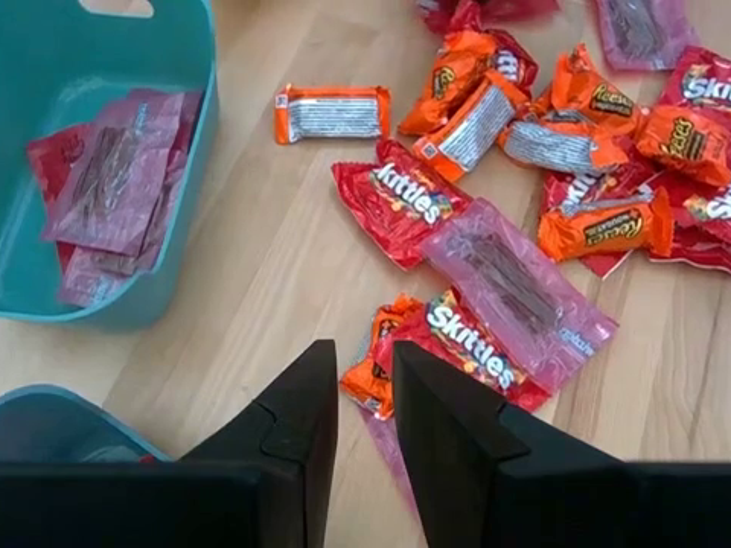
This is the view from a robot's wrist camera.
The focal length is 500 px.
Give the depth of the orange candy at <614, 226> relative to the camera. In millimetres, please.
279 millimetres.
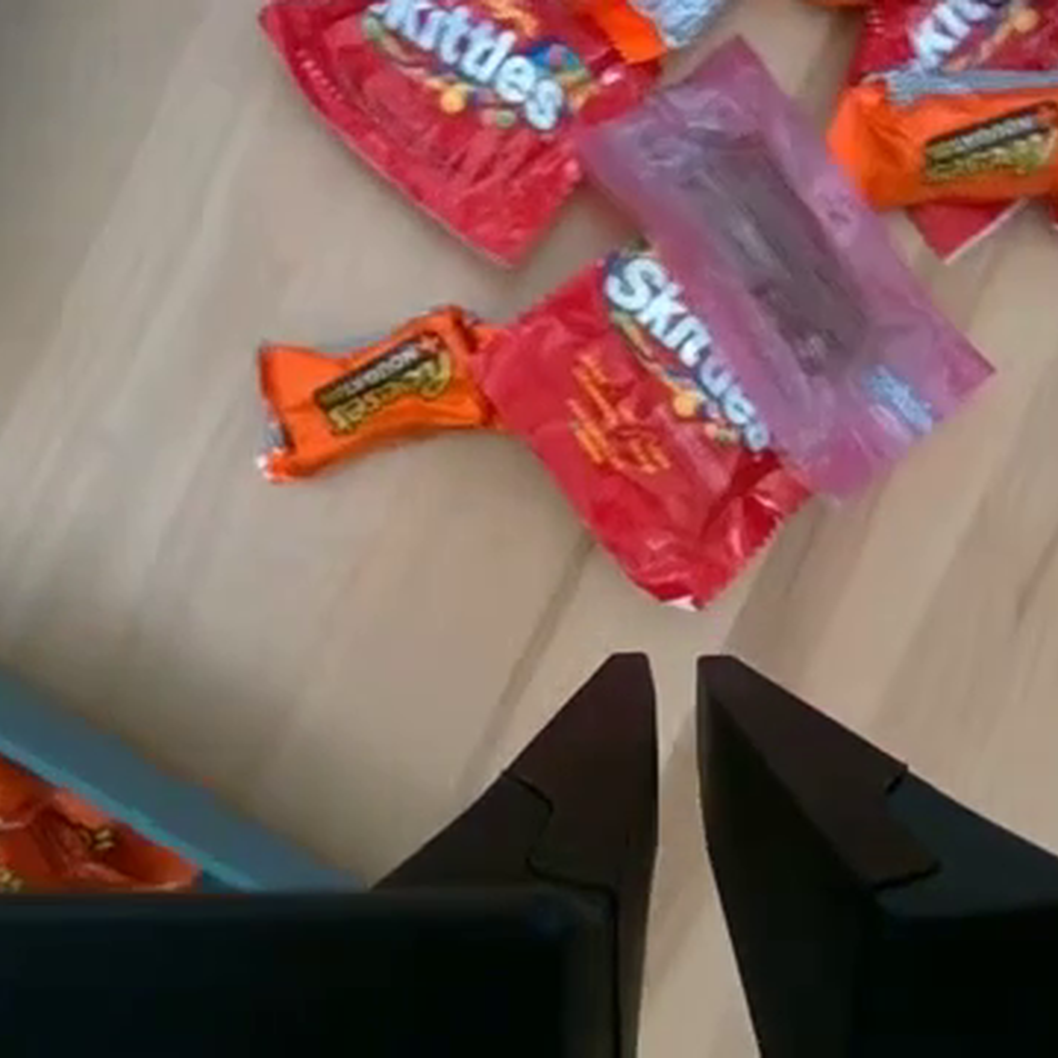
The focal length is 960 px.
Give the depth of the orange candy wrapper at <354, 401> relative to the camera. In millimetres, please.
222 millimetres.
